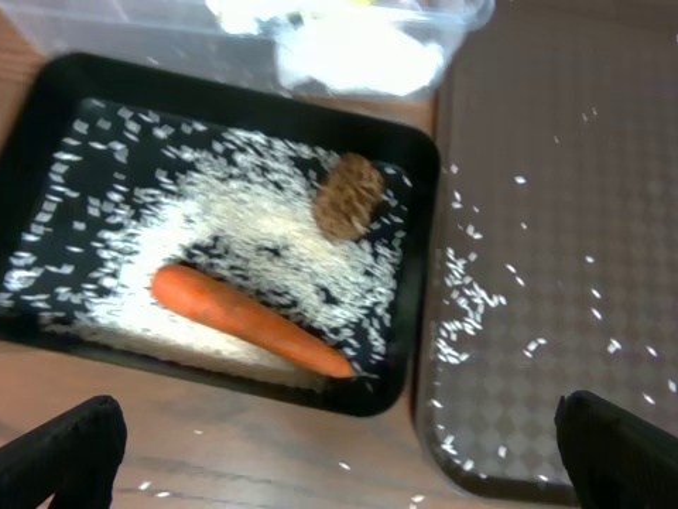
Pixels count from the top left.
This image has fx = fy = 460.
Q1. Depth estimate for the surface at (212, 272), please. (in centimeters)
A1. 30.7 centimeters

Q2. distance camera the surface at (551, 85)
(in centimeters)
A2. 36.6 centimeters

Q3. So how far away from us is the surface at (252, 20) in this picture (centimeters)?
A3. 27.2 centimeters

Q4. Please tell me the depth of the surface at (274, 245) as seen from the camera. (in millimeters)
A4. 315 millimeters

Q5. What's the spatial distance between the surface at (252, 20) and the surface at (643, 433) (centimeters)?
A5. 28.0 centimeters

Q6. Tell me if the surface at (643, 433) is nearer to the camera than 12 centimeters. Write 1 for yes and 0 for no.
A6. 1

